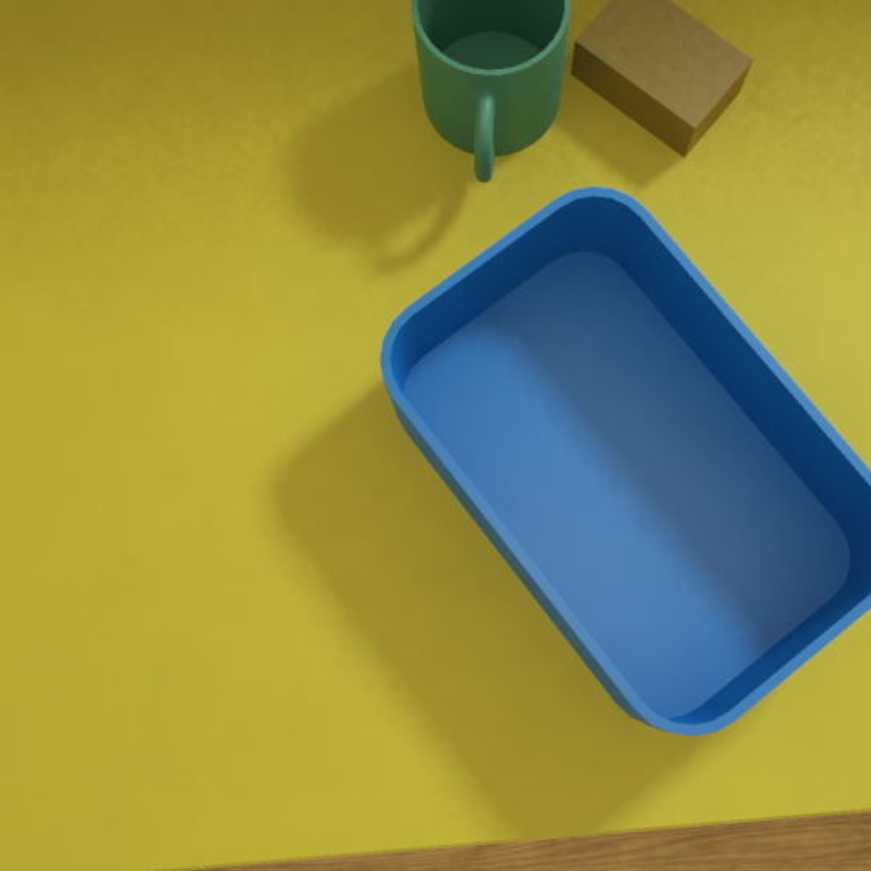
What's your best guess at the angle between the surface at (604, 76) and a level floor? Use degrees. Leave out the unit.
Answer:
90
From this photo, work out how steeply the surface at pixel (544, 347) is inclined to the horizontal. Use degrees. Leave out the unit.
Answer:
0
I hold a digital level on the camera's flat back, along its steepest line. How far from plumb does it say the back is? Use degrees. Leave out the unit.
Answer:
78
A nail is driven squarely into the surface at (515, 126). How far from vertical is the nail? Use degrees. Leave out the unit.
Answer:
90
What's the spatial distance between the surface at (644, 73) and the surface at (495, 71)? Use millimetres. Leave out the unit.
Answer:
107
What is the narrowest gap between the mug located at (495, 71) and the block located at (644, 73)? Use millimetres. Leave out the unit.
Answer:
8
